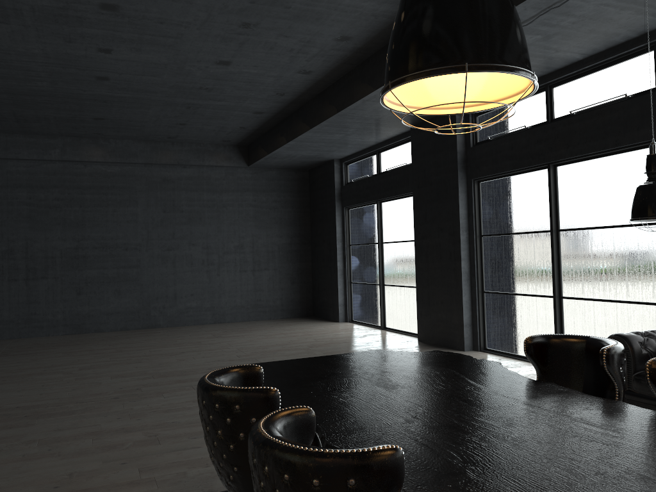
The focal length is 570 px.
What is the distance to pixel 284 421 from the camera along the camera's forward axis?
1613mm

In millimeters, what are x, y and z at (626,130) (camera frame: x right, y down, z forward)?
(3327, -1223, 6324)

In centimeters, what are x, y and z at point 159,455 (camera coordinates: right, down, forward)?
(-134, 171, 451)

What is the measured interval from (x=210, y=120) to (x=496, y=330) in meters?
6.77

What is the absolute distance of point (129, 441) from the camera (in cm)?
491

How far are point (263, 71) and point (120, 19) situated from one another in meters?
2.42

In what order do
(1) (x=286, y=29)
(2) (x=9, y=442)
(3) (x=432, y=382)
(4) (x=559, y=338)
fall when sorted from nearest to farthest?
1. (3) (x=432, y=382)
2. (4) (x=559, y=338)
3. (2) (x=9, y=442)
4. (1) (x=286, y=29)

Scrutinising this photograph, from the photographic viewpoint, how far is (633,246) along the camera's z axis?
6.39 meters

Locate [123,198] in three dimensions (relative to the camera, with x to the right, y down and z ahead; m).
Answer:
(-4.67, -0.96, 13.00)

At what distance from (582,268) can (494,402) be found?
5350mm

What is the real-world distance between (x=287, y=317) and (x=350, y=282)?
2213mm

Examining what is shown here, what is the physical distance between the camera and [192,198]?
13.6 meters

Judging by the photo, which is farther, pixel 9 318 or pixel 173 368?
pixel 9 318

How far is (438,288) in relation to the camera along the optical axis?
9453mm

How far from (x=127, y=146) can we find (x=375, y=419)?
1209 centimetres

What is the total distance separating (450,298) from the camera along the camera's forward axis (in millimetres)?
9141

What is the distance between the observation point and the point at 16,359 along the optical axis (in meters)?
9.35

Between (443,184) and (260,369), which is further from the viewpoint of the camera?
(443,184)

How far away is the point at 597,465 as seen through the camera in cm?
162

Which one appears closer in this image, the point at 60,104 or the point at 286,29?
the point at 286,29

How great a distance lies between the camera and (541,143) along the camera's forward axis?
24.6 ft

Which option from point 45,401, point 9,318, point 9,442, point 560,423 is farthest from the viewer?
point 9,318

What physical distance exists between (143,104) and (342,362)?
8196 mm
